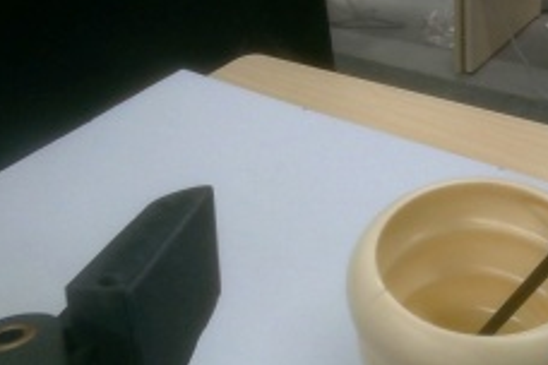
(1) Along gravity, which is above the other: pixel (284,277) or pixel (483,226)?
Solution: Pixel (483,226)
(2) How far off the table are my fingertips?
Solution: 17.2 centimetres
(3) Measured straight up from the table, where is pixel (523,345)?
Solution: 9.9 centimetres
